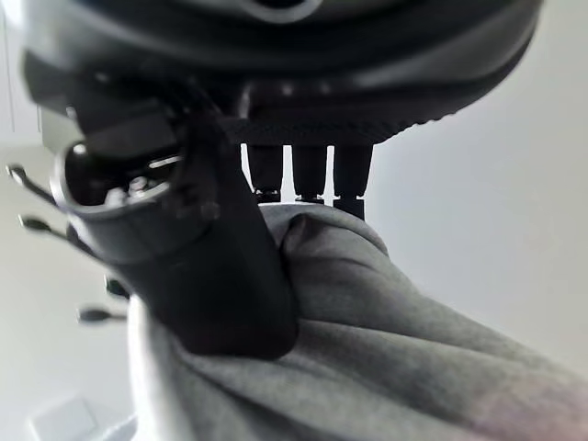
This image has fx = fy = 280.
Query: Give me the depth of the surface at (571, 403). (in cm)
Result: 6.9
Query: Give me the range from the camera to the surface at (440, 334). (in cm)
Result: 8.2
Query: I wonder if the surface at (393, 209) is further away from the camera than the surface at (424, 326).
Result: yes
